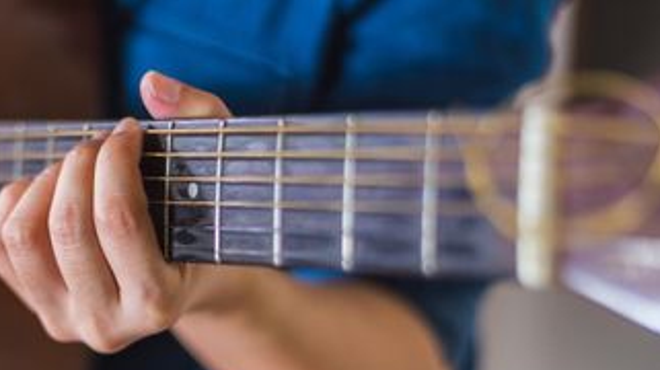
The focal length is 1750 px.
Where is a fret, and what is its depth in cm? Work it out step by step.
Location: (430, 200)
Edges: (430, 274), (432, 114)
Size in pixels = sqrt((432 - 430)**2 + (274 - 114)**2) = 160 px
Actual size ~ 5.2 cm
Distance from the camera = focal length * actual size / size in pixels = 1750 * 5.2 / 160 = 56.9 cm
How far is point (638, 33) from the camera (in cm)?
130.0
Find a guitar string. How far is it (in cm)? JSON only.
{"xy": [200, 132], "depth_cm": 61.9}
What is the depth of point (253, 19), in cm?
73.7
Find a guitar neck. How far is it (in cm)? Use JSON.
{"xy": [188, 190], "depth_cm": 62.8}
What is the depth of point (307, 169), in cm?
59.4
